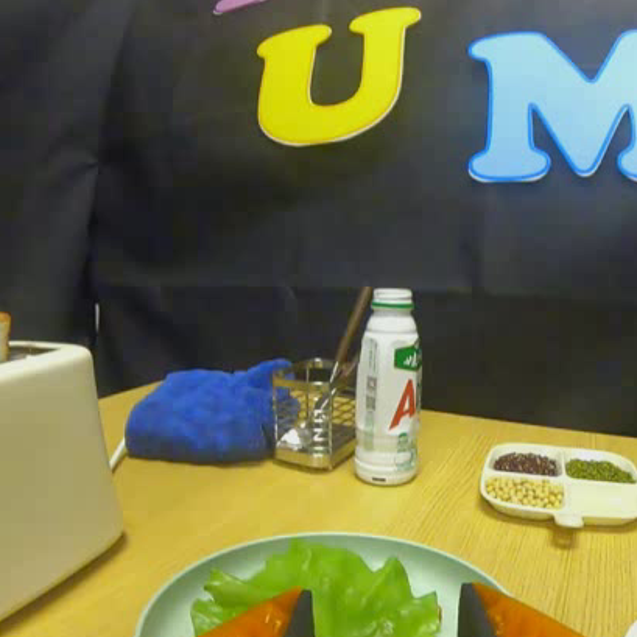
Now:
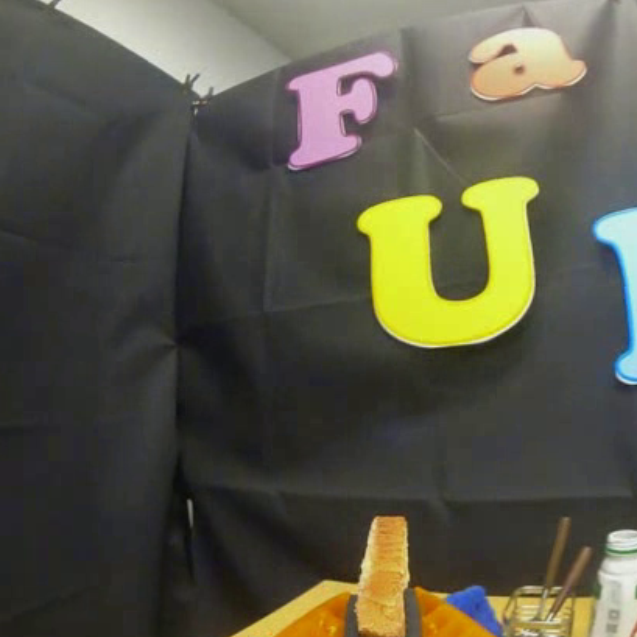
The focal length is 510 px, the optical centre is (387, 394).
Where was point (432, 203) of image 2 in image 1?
[323, 30]
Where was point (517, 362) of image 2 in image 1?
[379, 162]
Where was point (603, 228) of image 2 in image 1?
[479, 47]
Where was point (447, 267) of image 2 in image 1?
[326, 79]
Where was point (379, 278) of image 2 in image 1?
[266, 91]
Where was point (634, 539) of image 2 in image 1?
[397, 293]
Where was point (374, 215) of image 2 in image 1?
[272, 43]
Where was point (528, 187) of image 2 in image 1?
[412, 15]
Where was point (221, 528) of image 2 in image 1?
[114, 325]
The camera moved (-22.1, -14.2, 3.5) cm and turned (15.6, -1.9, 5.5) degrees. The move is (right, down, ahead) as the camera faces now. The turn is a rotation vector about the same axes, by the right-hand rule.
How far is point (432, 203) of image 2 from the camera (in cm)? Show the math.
Match in image 1: (323, 30)
Lens distortion: too large to triangulate
Estimated depth ≈ 81.6 cm
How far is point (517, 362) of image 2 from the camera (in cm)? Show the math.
Match in image 1: (379, 162)
Lens distortion: too large to triangulate
Estimated depth ≈ 75.5 cm
